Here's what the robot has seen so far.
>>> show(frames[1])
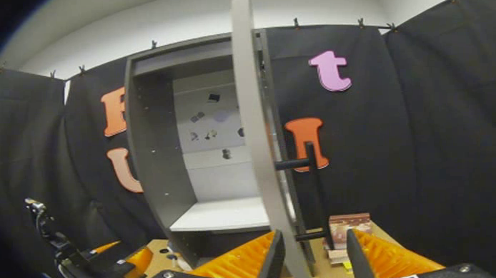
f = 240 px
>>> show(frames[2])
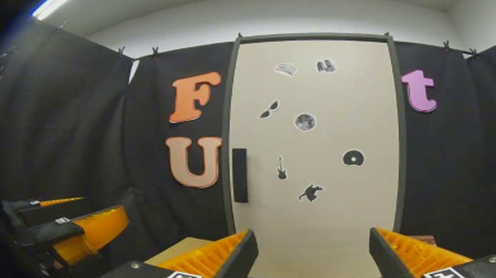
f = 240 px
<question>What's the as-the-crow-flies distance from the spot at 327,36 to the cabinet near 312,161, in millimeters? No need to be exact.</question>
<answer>362 millimetres.</answer>
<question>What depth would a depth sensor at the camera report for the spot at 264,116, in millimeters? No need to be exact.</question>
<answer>513 millimetres.</answer>
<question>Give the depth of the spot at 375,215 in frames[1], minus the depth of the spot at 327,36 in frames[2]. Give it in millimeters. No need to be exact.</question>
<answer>538 millimetres.</answer>
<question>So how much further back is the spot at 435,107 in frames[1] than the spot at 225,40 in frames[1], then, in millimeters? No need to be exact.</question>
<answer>188 millimetres.</answer>
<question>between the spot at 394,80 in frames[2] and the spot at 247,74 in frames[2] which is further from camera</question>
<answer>The spot at 247,74 in frames[2].</answer>
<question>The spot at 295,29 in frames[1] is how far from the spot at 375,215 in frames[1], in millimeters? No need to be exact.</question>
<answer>1301 millimetres.</answer>
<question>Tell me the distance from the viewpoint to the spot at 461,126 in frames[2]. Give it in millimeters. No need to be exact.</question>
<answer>843 millimetres.</answer>
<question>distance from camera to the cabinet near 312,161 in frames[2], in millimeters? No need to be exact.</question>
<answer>468 millimetres.</answer>
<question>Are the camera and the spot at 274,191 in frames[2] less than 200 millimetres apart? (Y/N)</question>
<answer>N.</answer>
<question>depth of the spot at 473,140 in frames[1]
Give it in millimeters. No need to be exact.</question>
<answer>642 millimetres.</answer>
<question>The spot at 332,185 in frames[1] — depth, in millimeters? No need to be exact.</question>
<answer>1089 millimetres.</answer>
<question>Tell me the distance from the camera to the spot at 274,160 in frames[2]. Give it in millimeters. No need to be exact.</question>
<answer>495 millimetres.</answer>
